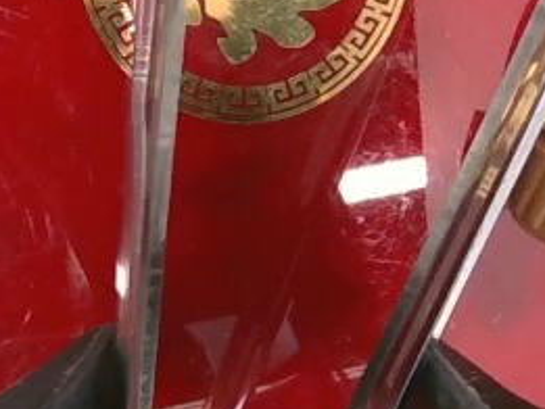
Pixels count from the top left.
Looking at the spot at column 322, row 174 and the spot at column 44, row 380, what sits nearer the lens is the spot at column 44, row 380.
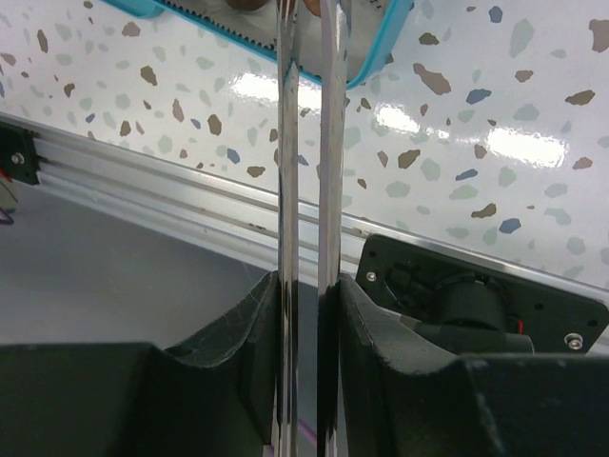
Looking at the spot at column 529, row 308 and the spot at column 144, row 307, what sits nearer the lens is the spot at column 529, row 308.
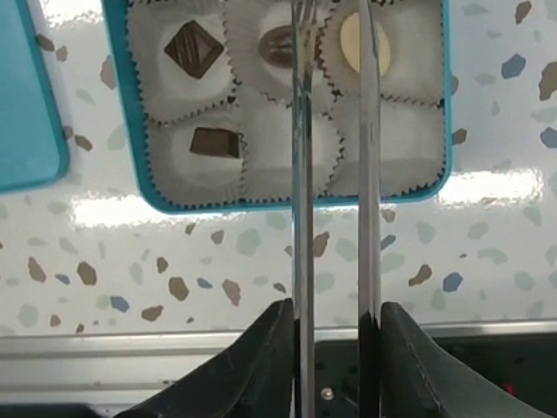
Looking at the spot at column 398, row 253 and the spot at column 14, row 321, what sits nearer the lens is the spot at column 398, row 253.
